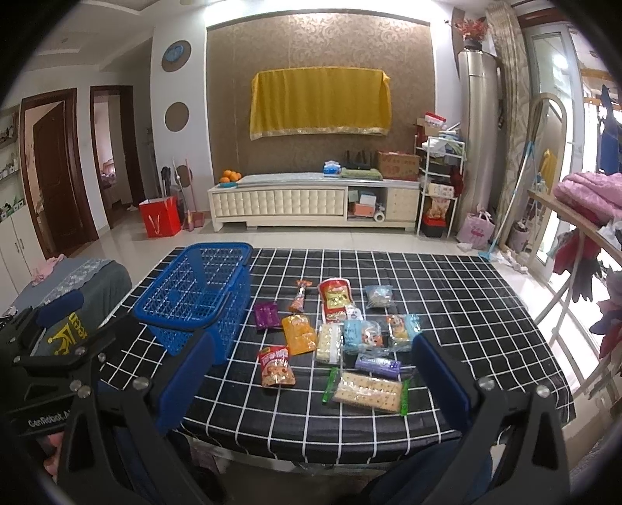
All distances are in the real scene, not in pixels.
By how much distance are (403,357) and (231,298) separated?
333mm

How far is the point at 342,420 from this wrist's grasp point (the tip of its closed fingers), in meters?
0.27

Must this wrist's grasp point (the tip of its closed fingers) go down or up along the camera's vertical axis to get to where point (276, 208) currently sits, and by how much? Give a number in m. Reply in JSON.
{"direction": "up", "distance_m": 0.491}

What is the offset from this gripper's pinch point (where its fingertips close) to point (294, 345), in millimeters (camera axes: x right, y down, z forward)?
(-36, 117, 303)

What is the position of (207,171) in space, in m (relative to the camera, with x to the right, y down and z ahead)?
(-1.027, -0.919, 2.054)

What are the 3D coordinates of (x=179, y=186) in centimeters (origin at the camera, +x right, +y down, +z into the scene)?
(-134.4, -79.1, 204.1)

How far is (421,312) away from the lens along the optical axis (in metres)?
0.50

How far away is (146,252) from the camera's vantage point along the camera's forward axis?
1.74 m

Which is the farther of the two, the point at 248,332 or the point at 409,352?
the point at 248,332

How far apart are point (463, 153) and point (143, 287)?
211.9cm

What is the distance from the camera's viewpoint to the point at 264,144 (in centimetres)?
192.3

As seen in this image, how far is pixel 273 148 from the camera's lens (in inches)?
76.44

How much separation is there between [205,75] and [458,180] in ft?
7.97

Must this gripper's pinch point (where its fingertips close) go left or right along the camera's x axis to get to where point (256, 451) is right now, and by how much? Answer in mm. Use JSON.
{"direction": "left", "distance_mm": 86}

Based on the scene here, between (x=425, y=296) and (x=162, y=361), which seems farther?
(x=425, y=296)

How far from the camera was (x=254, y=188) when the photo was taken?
1.78m

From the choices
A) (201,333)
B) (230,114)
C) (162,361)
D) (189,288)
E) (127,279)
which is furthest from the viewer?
(230,114)

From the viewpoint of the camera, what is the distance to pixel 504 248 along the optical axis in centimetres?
156.7

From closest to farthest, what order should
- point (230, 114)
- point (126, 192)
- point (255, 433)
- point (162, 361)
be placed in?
point (255, 433) < point (162, 361) < point (230, 114) < point (126, 192)

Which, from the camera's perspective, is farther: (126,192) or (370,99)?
(126,192)

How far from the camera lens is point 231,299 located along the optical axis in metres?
0.40

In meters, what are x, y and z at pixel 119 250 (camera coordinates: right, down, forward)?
(-1.939, -0.143, 1.808)

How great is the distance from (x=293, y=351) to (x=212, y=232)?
6.085ft

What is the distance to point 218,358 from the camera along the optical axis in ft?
1.25

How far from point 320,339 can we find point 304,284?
0.16 metres

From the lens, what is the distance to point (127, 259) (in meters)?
1.65

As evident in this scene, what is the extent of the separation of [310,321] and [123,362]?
0.43 m
